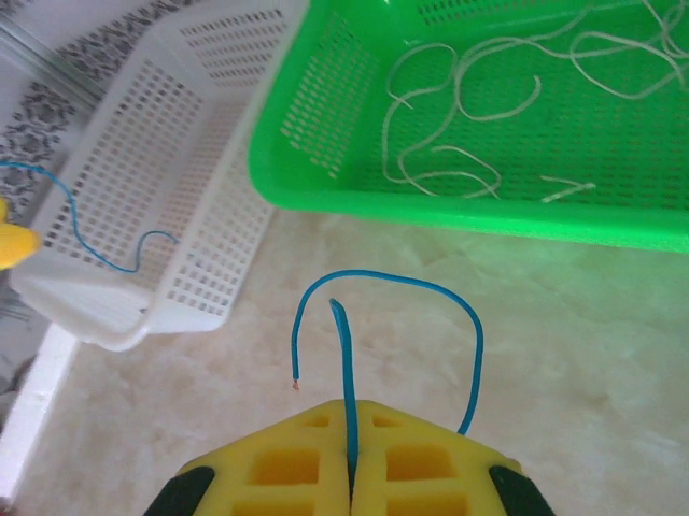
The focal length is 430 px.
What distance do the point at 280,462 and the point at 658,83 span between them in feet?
1.128

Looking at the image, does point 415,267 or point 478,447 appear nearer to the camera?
point 478,447

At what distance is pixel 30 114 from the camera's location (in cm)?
66.9

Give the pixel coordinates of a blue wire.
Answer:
(388, 277)

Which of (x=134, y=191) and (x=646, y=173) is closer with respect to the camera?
(x=646, y=173)

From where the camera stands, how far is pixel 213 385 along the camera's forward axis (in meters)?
0.383

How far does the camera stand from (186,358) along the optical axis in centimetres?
41.3

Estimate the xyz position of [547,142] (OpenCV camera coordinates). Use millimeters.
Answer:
(149, -88, 309)

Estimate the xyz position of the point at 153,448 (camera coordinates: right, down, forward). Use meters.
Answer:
(-0.178, 0.173, 0.390)

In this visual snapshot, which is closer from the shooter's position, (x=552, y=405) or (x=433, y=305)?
(x=552, y=405)

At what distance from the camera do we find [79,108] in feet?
2.384

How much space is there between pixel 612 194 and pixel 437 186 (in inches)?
4.74

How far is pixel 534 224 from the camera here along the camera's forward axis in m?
0.197

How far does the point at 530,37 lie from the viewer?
0.350m

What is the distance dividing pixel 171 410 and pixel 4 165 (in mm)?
520

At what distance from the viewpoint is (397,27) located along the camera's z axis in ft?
1.309

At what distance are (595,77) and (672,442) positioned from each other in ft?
0.813

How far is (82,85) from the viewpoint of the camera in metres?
0.707
